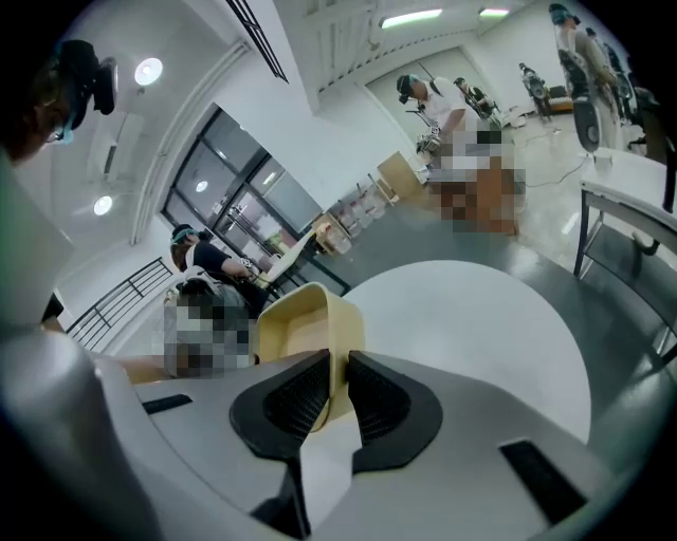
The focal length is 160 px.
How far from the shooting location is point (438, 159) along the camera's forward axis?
0.964 m

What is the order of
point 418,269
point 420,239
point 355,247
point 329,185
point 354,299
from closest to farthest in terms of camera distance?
point 418,269
point 354,299
point 420,239
point 355,247
point 329,185

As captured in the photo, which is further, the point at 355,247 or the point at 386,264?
the point at 355,247

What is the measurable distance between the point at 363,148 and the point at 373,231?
6.169ft

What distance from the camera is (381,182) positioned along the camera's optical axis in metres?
3.076

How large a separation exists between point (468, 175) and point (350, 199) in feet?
7.633

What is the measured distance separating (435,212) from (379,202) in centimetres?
138.8

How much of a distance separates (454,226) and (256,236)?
13.638ft

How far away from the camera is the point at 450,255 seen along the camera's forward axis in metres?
1.109

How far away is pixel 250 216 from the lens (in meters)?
3.628

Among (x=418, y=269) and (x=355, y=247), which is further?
(x=355, y=247)

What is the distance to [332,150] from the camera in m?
2.785

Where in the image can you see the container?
(308,323)

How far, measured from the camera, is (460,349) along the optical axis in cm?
14.9

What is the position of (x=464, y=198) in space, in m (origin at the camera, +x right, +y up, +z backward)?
(1.218, 0.715, -1.206)

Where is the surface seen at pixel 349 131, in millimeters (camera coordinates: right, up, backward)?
(249, 2853, -2601)

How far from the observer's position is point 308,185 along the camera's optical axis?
312.3cm

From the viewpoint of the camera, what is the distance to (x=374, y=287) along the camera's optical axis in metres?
0.332
